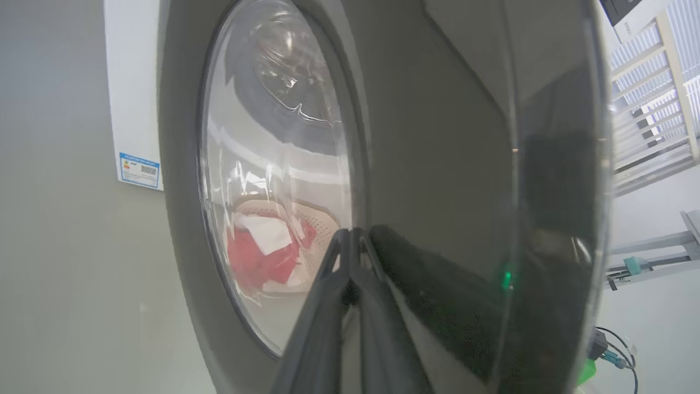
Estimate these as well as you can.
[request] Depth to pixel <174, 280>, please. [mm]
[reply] About 595 millimetres.
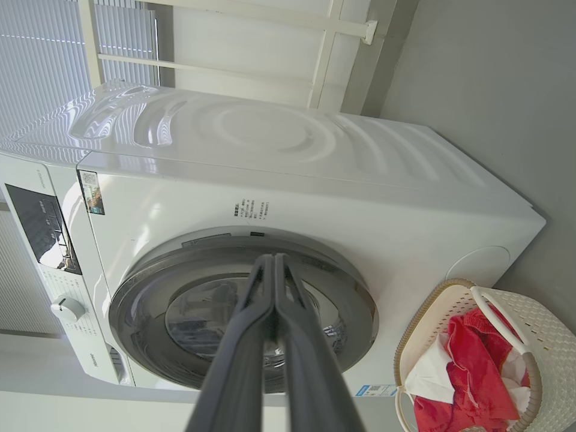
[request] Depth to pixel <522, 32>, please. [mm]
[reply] About 572 millimetres.
